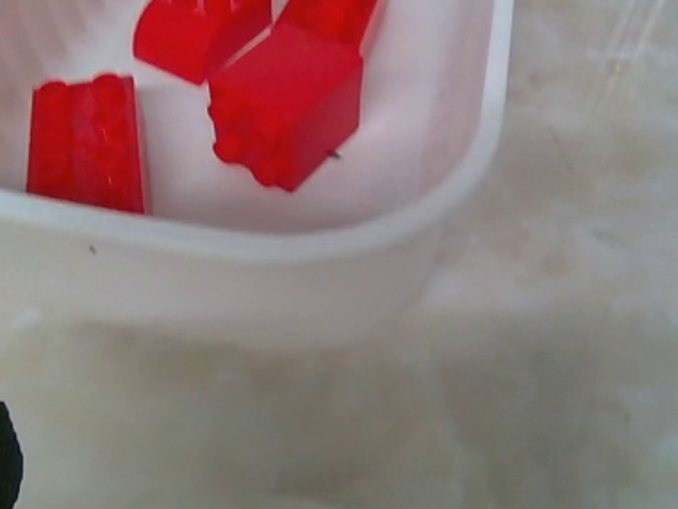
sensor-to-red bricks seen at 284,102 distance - 20.7 centimetres
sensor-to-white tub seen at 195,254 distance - 13.2 centimetres
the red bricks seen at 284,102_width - 5.4 centimetres
